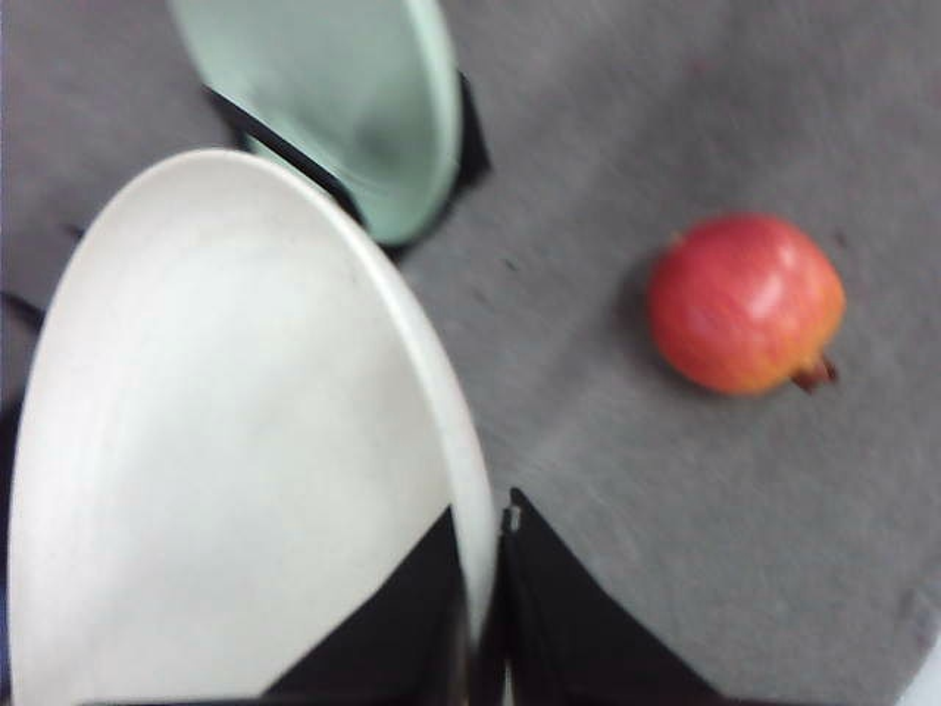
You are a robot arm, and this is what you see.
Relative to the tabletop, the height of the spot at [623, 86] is 0 in.
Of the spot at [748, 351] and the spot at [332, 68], the spot at [332, 68] is higher.
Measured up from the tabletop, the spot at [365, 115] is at 3 in.
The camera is 13 in above the tabletop.
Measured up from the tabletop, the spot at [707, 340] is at 2 in.
